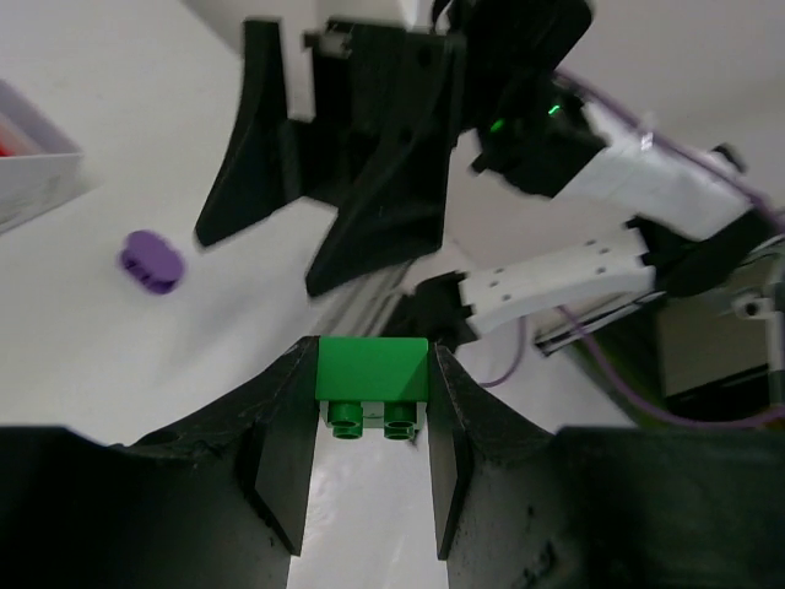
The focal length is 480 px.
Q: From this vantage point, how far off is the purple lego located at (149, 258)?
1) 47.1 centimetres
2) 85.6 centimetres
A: 1)
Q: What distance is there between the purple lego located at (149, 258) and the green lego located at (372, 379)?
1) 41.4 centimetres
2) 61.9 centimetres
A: 1)
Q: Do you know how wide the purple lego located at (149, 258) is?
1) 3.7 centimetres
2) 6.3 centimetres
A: 2)
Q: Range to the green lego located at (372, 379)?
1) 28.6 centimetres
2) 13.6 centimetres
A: 2)
